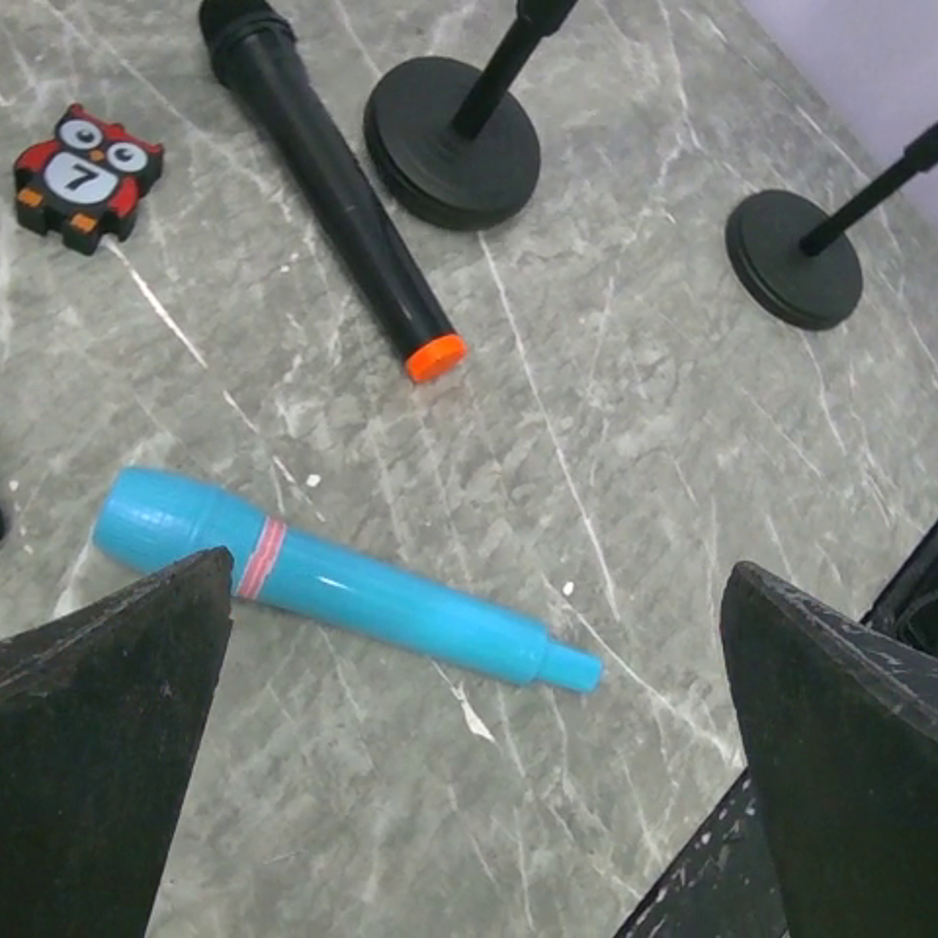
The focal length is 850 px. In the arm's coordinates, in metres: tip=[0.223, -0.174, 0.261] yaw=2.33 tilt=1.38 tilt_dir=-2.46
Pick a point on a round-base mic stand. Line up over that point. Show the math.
Round-base mic stand: at (450, 127)
Where the gripper would land: (267, 763)
Offset right in the image ~ 0.051 m
Offset up in the image ~ 0.359 m
Image right, in the arm's axes = (cos(yaw), sin(yaw)) = (cos(2.33), sin(2.33)) = (-0.688, 0.725)
Image up, in the arm's axes = (-sin(yaw), cos(yaw)) = (-0.725, -0.688)
Move = offset right * image right + offset up * image up = 0.051 * (-0.688, 0.725) + 0.359 * (-0.725, -0.688) = (-0.295, -0.210) m
Target = tip + move = (0.223, -0.174) + (-0.295, -0.210) = (-0.072, -0.384) m
Length of the move = sqrt((-0.295)**2 + (-0.210)**2) = 0.362 m
Already lined up (within 0.02 m)? 0.362 >= 0.02, so no
